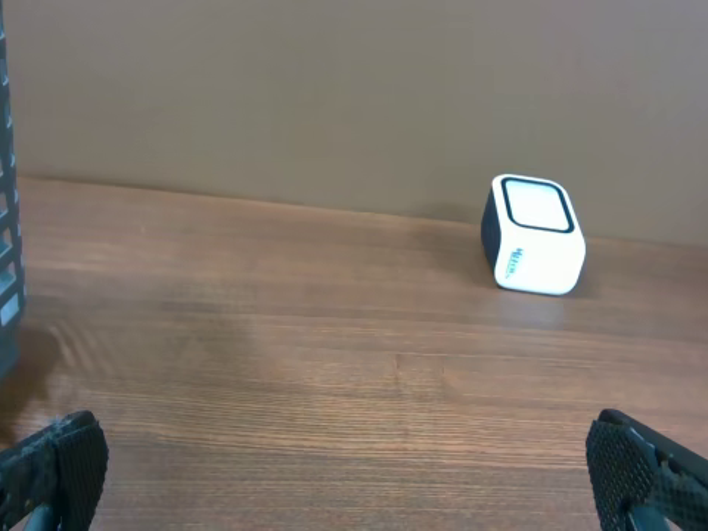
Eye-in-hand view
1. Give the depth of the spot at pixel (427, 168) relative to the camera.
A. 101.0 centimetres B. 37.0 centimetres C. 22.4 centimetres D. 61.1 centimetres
D. 61.1 centimetres
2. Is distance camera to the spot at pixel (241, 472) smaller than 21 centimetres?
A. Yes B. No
B. No
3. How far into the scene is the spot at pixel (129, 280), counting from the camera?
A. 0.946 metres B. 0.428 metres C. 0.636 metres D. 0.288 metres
B. 0.428 metres
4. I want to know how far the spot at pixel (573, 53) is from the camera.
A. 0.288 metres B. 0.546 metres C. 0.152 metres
B. 0.546 metres
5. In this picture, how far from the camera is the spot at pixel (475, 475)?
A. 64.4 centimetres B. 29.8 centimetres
B. 29.8 centimetres
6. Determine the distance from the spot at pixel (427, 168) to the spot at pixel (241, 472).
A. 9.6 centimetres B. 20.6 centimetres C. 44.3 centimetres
C. 44.3 centimetres
